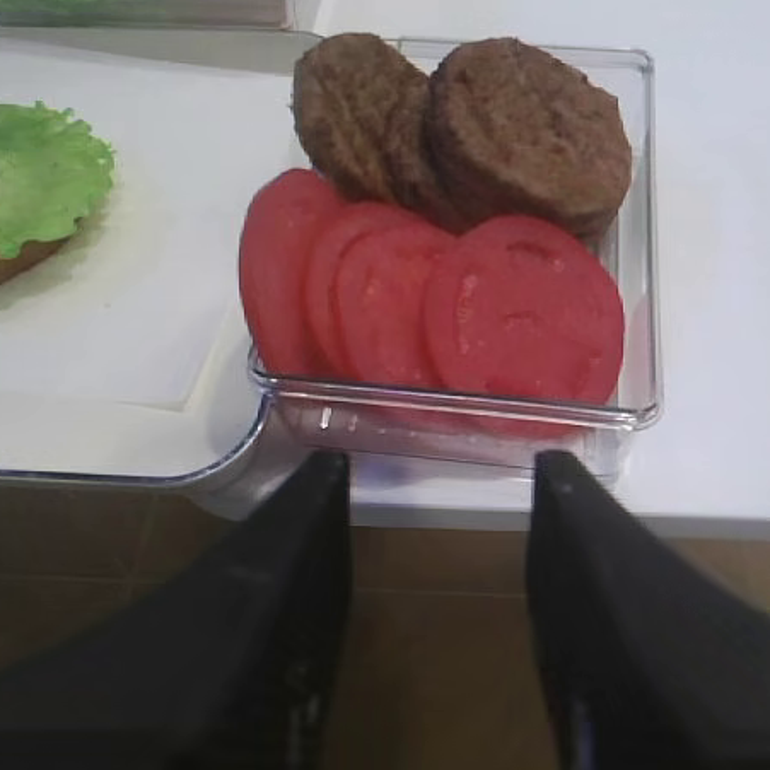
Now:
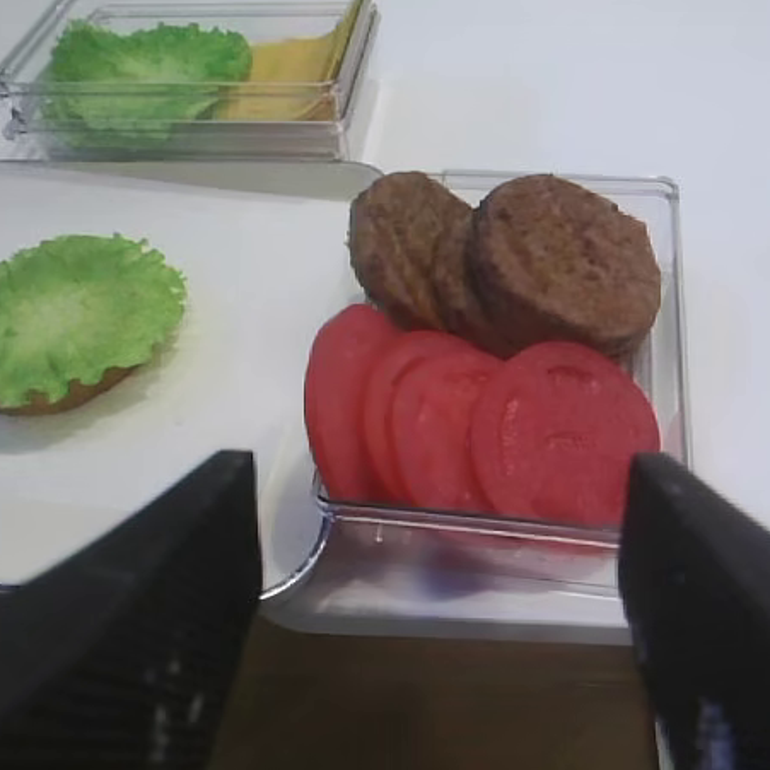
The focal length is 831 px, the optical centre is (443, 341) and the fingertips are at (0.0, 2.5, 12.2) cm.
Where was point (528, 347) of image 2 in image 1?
[487, 221]
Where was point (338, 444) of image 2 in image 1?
[277, 317]
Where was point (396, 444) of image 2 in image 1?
[342, 319]
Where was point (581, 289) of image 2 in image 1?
[546, 161]
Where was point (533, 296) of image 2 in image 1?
[494, 164]
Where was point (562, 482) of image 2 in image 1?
[521, 362]
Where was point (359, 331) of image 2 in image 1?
[302, 199]
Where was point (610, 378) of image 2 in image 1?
[574, 257]
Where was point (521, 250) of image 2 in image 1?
[482, 116]
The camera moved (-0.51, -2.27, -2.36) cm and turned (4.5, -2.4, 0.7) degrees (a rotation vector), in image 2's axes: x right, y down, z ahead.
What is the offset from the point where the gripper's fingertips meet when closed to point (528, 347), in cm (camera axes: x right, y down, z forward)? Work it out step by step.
Match in image 1: (487, 221)
Lens distortion: small
Without the rotation = (487, 221) rotated by (-4.5, 2.4, -0.7) degrees = (520, 286)
Parallax in y = 286 - 347 = -61 px
Pixels from centre = 286 - 341 = -55 px
Depth = (focal length · move down - pixels from centre · move ahead) / parallax = (831 · (-2.27) - (-55) · (-2.36)) / (-61) = (-1886.37 - 129.8) / (-61) = -2016.17 / (-61) = 33.1 cm
Right of the camera = (x - centre x) · depth / focal length = (528 - 443) · 33.1 / 831 = 3.4 cm
Down from the camera = (y - centre y) · depth / focal length = (347 - 341) · 33.1 / 831 = 0.2 cm
From the fingertips = (right, down, depth) - fingertips = (3.4, 0.2, 33.1) - (0.0, 2.5, 12.2) = (3.4, -2.3, 20.9) cm
If I closed now, would that point be between the fingertips? no
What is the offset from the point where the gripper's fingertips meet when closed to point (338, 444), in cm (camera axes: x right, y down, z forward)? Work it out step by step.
Match in image 1: (277, 317)
Lens distortion: small
Without the rotation = (277, 317) rotated by (-4.5, 2.4, -0.7) degrees = (313, 384)
Parallax in y = 384 - 444 = -60 px
Pixels from centre = 384 - 341 = 43 px
Depth = (focal length · move down - pixels from centre · move ahead) / parallax = (831 · (-2.27) - 43 · (-2.36)) / (-60) = (-1886.37 - (-101.48)) / (-60) = -1784.89 / (-60) = 29.7 cm
Right of the camera = (x - centre x) · depth / focal length = (338 - 443) · 29.7 / 831 = -3.8 cm
Down from the camera = (y - centre y) · depth / focal length = (444 - 341) · 29.7 / 831 = 3.7 cm
From the fingertips = (right, down, depth) - fingertips = (-3.8, 3.7, 29.7) - (0.0, 2.5, 12.2) = (-3.8, 1.2, 17.5) cm
If I closed now, would that point be between the fingertips? no
